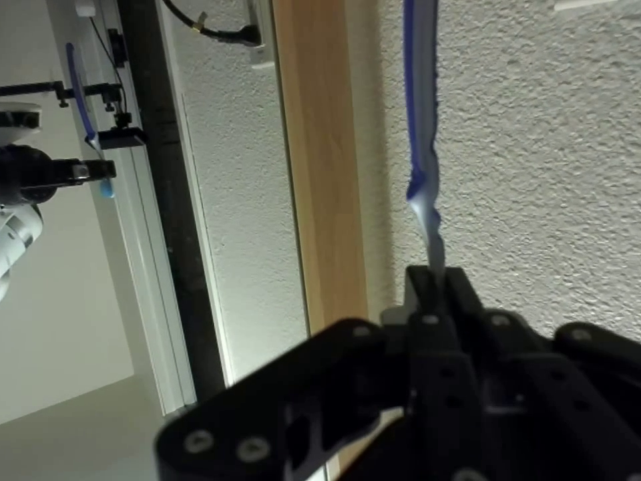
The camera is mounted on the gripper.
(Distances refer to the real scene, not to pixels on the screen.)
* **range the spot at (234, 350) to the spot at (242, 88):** 0.558 m
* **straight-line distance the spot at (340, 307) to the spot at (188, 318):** 1.621 m
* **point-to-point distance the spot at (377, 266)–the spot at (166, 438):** 0.433 m
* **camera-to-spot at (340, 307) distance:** 0.476 m
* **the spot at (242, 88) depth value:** 0.712 m
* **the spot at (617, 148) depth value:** 0.290 m
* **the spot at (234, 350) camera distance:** 1.038 m
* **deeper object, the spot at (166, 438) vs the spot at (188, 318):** the spot at (188, 318)
